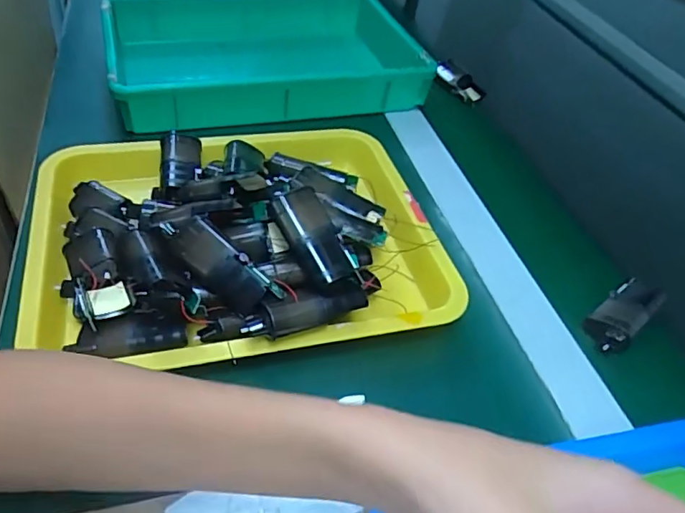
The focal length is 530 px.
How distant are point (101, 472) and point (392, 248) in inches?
11.58

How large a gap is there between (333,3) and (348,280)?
50.4 cm

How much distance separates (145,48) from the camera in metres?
0.739

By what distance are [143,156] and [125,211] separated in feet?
0.246

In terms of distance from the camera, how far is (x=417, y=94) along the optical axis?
66.3 centimetres

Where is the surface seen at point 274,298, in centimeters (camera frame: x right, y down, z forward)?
(-4.9, 3.0, 37.6)

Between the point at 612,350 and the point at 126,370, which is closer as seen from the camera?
the point at 126,370

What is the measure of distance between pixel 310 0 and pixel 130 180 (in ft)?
1.304

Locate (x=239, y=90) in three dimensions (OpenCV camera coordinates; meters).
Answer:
(-0.111, -0.179, 0.570)

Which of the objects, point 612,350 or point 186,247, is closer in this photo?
point 186,247

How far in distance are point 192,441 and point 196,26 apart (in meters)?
0.685

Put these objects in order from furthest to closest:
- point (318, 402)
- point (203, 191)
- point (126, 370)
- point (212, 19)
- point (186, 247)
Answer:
1. point (212, 19)
2. point (203, 191)
3. point (186, 247)
4. point (126, 370)
5. point (318, 402)

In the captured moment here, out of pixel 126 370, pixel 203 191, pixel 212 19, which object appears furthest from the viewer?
pixel 212 19

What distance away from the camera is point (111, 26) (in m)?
0.692

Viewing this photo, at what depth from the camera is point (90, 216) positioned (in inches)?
17.31

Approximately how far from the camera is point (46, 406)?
24.2cm

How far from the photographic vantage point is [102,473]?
0.252 meters

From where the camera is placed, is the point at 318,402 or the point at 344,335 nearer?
the point at 318,402

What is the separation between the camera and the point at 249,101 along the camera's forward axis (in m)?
0.588

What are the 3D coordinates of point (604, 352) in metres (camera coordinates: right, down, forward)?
(0.213, 0.078, 0.453)

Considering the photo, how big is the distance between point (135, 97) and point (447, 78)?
431 millimetres

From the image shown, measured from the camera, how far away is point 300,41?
79.7 centimetres

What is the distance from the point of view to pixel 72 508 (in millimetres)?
306
